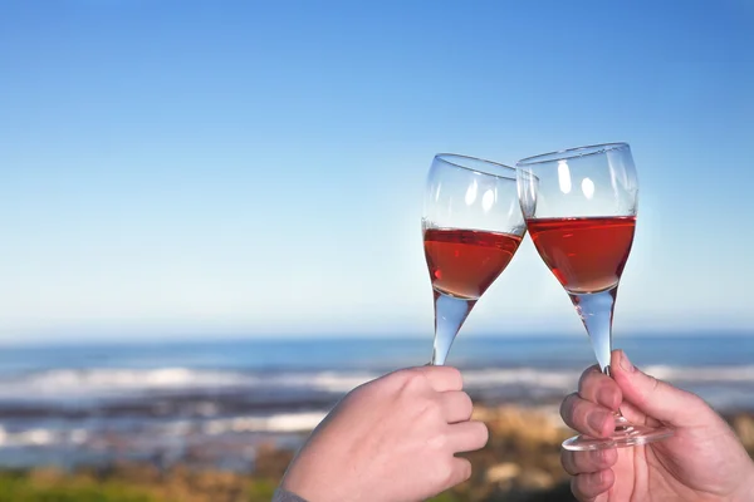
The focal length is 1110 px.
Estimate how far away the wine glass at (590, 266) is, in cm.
63.1
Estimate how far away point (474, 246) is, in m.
0.643
